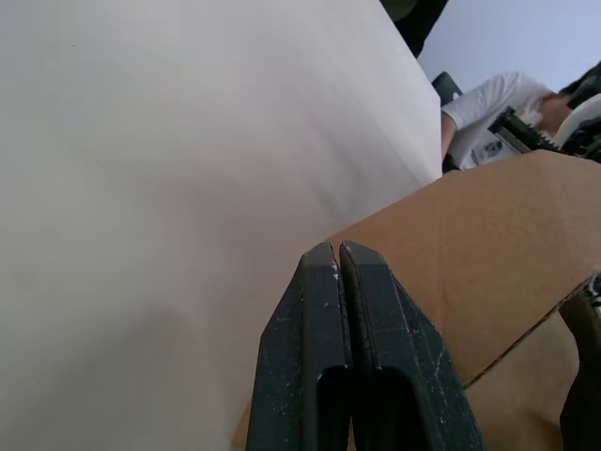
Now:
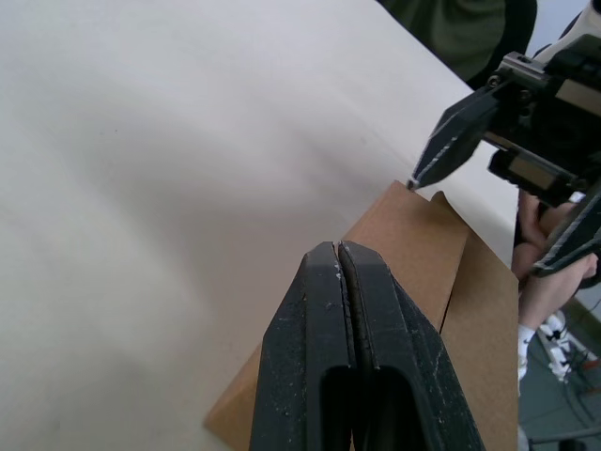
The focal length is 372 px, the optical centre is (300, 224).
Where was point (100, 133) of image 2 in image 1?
[58, 57]
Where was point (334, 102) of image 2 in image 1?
[308, 43]
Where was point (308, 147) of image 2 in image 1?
[295, 100]
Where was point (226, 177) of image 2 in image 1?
[226, 138]
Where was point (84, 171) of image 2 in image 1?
[50, 124]
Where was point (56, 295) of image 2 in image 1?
[59, 342]
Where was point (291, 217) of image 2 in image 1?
[295, 193]
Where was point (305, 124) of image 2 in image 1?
[288, 69]
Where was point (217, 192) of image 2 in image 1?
[221, 160]
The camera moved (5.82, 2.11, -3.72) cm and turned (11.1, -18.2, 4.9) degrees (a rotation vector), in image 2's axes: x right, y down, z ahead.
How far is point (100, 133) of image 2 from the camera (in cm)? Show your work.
Match in image 1: (58, 57)
Lens distortion: small
Without the rotation = (58, 57) rotated by (-11.1, 18.2, -4.9) degrees = (202, 166)
Parallax in x = 202 - 100 = 102 px
Pixels from centre = 202 - 300 = -98 px
Depth = (focal length × move right - pixels from centre × move ahead) / parallax = (372 × 5.82 - (-98) × (-3.72)) / 102 = (2165.04 - 364.56) / 102 = 1800.48 / 102 = 17.7 cm
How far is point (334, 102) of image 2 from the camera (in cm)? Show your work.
Match in image 1: (308, 43)
Lens distortion: small
Without the rotation = (308, 43) rotated by (-11.1, 18.2, -4.9) degrees = (414, 114)
Parallax in x = 414 - 334 = 80 px
Pixels from centre = 414 - 300 = 114 px
Depth = (focal length × move right - pixels from centre × move ahead) / parallax = (372 × 5.82 - 114 × (-3.72)) / 80 = (2165.04 - (-424.08)) / 80 = 2589.12 / 80 = 32.4 cm
